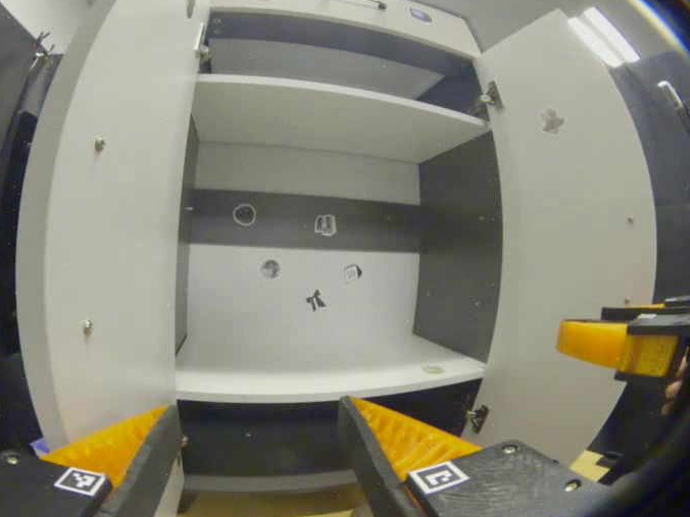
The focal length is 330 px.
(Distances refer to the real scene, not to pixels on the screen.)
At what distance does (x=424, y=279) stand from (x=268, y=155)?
1.543ft

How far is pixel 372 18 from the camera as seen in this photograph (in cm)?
45.9

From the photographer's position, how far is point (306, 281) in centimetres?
67.0

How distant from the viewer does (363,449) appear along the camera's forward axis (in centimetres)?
11.2

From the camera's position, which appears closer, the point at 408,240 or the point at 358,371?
the point at 358,371

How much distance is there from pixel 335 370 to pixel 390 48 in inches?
26.70

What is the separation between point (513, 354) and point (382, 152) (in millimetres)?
542

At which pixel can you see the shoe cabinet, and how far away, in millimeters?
[310, 176], 674 millimeters

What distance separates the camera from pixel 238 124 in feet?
1.703

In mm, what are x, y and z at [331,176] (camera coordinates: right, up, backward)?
(-25, 201, -696)

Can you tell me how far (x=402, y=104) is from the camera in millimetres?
488

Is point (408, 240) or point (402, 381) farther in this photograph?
point (408, 240)

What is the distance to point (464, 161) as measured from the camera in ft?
2.090

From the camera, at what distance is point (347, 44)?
51.8 cm

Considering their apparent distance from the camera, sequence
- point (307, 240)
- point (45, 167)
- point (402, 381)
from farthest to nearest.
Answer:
point (307, 240)
point (402, 381)
point (45, 167)

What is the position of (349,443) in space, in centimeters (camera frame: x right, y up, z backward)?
(0.9, -9.6, -13.0)

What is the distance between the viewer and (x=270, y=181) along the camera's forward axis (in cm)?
63.5

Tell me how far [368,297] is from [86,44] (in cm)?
71.0
